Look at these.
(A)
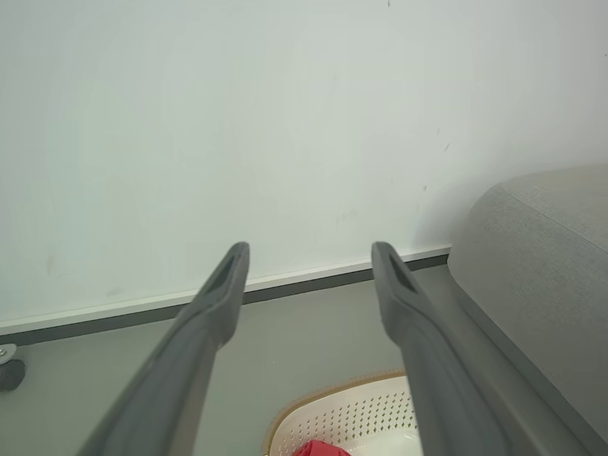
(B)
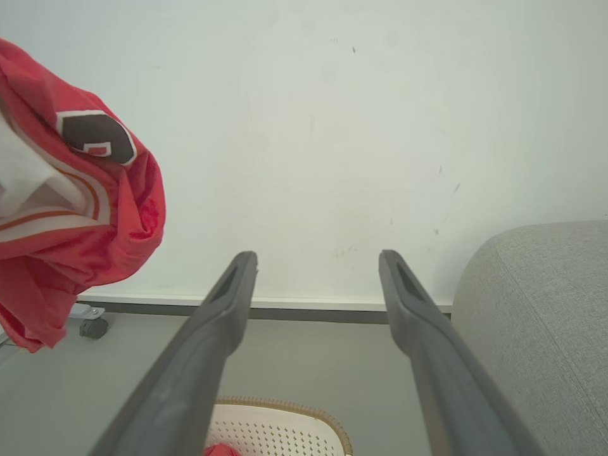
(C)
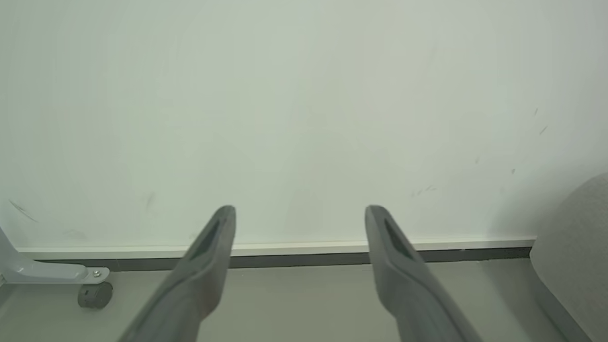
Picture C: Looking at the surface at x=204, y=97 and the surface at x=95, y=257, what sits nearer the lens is the surface at x=204, y=97.
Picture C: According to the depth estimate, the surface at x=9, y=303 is 0.613 m from the camera.
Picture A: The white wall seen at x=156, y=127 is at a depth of 0.477 m.
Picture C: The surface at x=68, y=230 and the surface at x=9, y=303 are 0.191 m apart.
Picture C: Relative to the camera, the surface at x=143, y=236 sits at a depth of 0.678 m.
